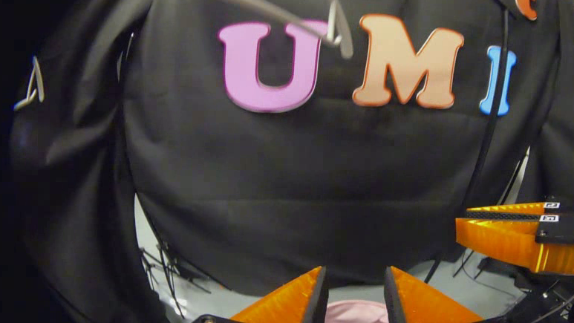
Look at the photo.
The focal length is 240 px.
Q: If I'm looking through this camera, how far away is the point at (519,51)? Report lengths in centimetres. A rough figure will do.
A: About 43 cm from the camera.
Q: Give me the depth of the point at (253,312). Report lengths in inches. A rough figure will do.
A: Depth: 4 in.
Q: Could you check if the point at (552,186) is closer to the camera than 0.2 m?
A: No.
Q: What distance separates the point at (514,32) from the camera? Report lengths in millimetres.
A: Maybe 413 mm.
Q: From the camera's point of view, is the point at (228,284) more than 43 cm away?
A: Yes.
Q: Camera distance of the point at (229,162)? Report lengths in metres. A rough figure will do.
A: The depth is 0.57 m.
